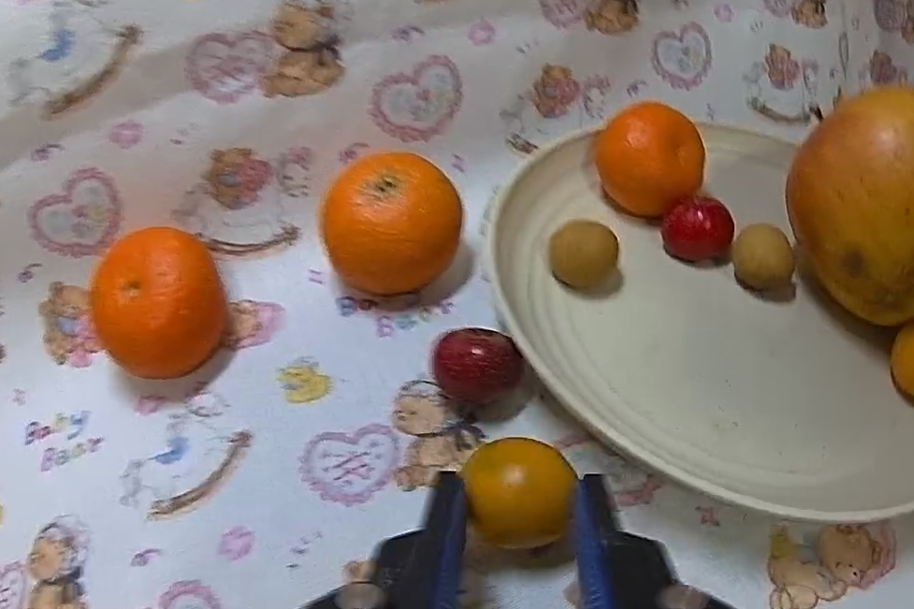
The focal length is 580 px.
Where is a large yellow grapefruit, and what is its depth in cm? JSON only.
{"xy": [900, 204], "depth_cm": 14.0}
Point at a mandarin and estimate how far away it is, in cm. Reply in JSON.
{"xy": [649, 159], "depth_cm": 20.3}
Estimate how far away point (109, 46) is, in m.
0.127
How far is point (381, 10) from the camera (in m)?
0.170
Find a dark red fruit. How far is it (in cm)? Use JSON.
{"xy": [476, 365], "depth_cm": 15.7}
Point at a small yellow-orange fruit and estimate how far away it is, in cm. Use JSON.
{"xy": [518, 491], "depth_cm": 11.1}
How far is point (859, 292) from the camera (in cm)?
16.6
